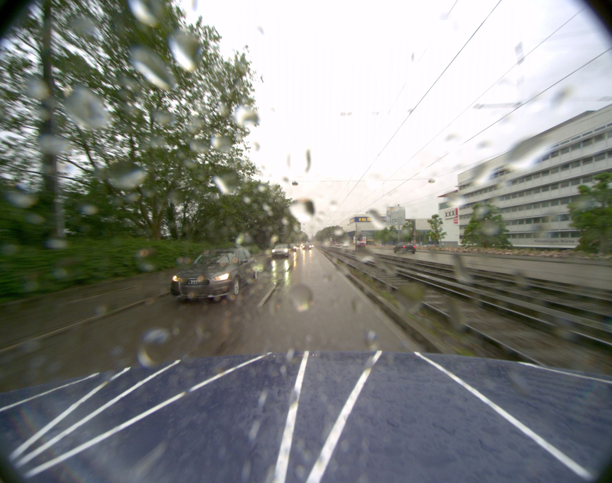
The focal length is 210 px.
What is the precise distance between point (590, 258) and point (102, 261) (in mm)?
31107

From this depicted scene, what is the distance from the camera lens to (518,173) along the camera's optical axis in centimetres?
5345

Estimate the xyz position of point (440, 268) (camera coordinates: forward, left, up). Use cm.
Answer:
(1307, -810, -151)

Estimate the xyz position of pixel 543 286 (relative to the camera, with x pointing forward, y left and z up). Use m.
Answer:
(7.46, -8.20, -1.50)

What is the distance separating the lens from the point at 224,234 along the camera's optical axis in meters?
22.9

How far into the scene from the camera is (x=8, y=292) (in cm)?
555

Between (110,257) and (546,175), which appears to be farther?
(546,175)

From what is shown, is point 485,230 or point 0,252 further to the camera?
point 485,230

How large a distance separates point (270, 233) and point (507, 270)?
40147mm

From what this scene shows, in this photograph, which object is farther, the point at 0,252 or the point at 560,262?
the point at 560,262

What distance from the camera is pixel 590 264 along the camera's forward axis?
1391cm

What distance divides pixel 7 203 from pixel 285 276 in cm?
922

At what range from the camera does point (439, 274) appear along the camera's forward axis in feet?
36.4

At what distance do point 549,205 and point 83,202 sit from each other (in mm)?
72919

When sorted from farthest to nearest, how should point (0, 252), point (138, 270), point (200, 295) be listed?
1. point (138, 270)
2. point (0, 252)
3. point (200, 295)

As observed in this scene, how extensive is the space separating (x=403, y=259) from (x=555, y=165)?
54.0 m

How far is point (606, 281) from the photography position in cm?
820

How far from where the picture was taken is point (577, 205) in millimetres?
18293

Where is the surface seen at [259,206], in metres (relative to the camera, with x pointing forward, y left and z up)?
(43.82, 9.74, 7.64)

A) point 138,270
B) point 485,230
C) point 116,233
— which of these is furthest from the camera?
point 485,230

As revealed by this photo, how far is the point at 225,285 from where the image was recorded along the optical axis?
5768 mm

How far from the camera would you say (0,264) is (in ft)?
18.2

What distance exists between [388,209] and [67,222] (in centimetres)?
4073
